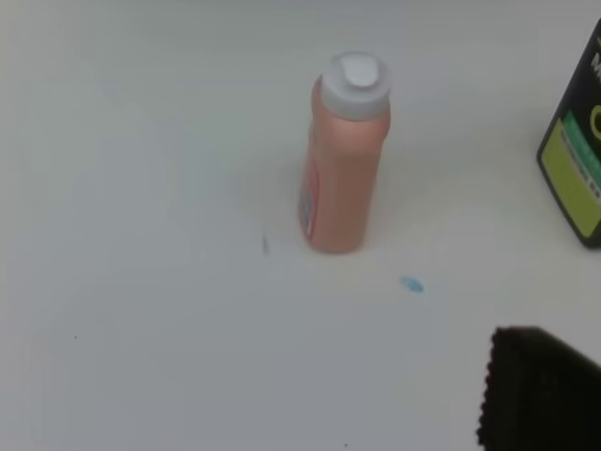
gripper advance to level with the black pump bottle located at column 594, row 152	10.0 inches
forward gap from fingertips along the tool axis to the pink bottle located at column 348, row 172	9.1 inches
side shift to align with the pink bottle located at column 348, row 172	right 2.6 inches
